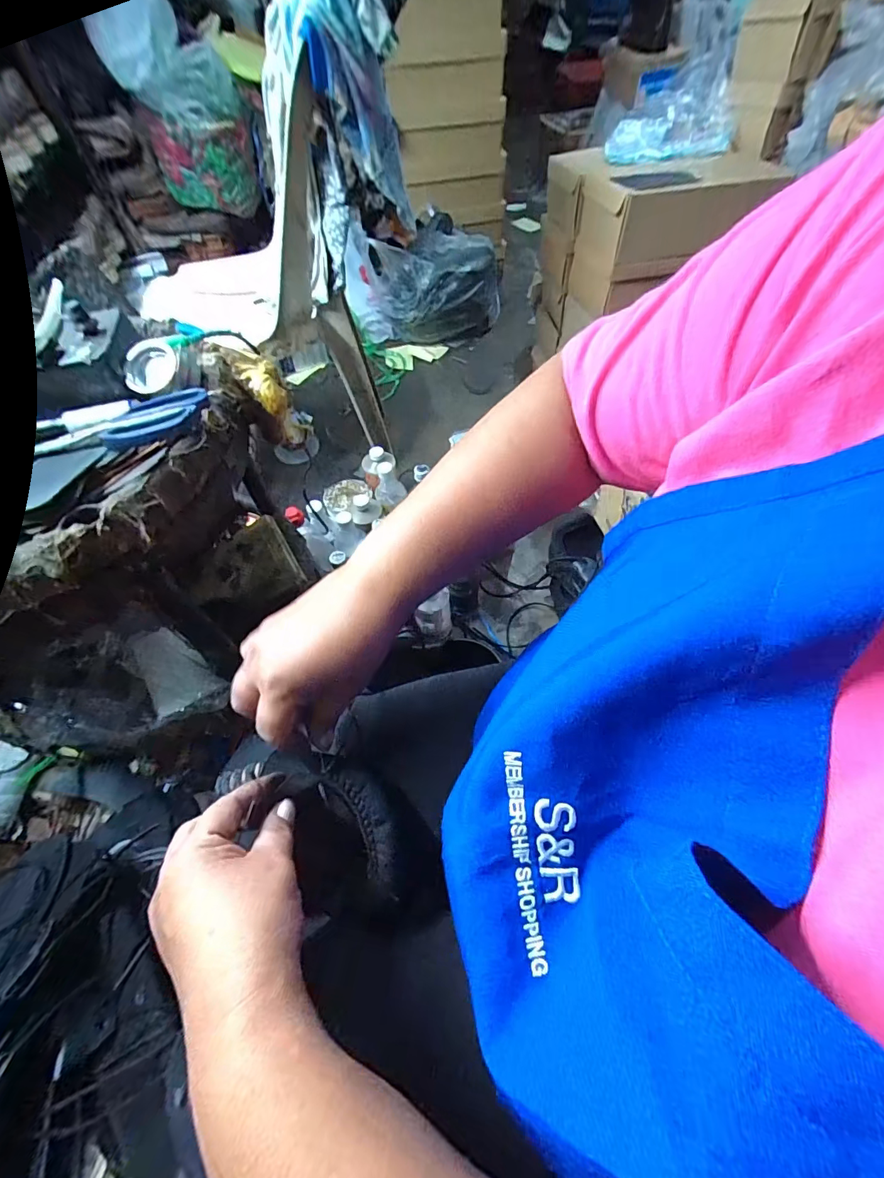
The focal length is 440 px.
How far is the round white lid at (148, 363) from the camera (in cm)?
38.7
